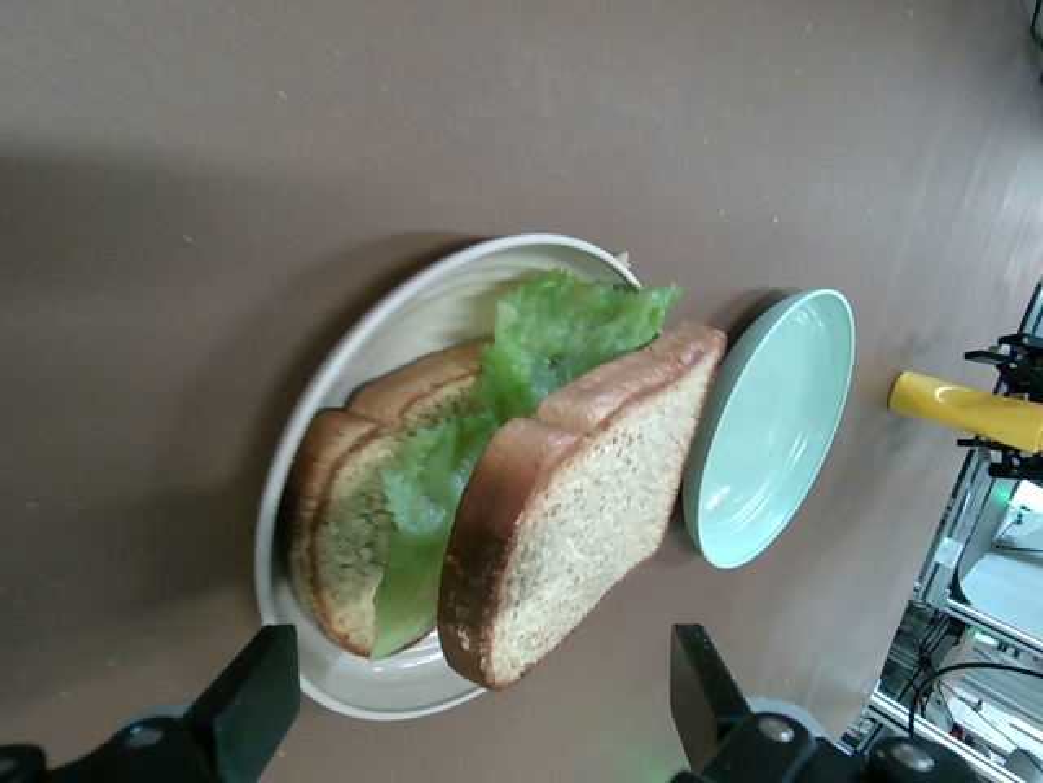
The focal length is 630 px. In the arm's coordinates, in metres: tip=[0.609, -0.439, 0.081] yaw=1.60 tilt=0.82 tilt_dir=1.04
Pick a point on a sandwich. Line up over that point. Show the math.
Sandwich: pixel (571, 508)
Where the gripper would land: (440, 594)
Gap right in the picture ~ 0.041 m
Gap up in the picture ~ 0.014 m
Picture right, in the arm's axes = (cos(yaw), sin(yaw)) = (cos(1.60), sin(1.60)) = (-0.029, 1.000)
Picture up, in the arm's axes = (-sin(yaw), cos(yaw)) = (-1.000, -0.029)
Move = gap right * picture right + gap up * picture up = 0.041 * (-0.029, 1.000) + 0.014 * (-1.000, -0.029) = (-0.015, 0.041) m
Target = tip + move = (0.609, -0.439) + (-0.015, 0.041) = (0.594, -0.398) m
Length of the move = sqrt((-0.015)**2 + 0.041**2) = 0.044 m
Lined up before moving (within 0.02 m)? 0.044 >= 0.02, so no
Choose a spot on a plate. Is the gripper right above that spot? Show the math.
Plate: pixel (406, 318)
Where the gripper would land: (440, 594)
Gap right in the picture ~ 0.031 m, ignoring height (the point only appears left of the landing spot because of the viewpoint)
Gap up in the picture ~ 0.060 m
Picture right, in the arm's axes = (cos(yaw), sin(yaw)) = (cos(1.60), sin(1.60)) = (-0.029, 1.000)
Picture up, in the arm's axes = (-sin(yaw), cos(yaw)) = (-1.000, -0.029)
Move = gap right * picture right + gap up * picture up = 0.031 * (-0.029, 1.000) + 0.060 * (-1.000, -0.029) = (-0.061, 0.029) m
Target = tip + move = (0.609, -0.439) + (-0.061, 0.029) = (0.548, -0.410) m
Length of the move = sqrt((-0.061)**2 + 0.029**2) = 0.068 m
Lined up (within 0.02 m)? 0.068 >= 0.02, so no
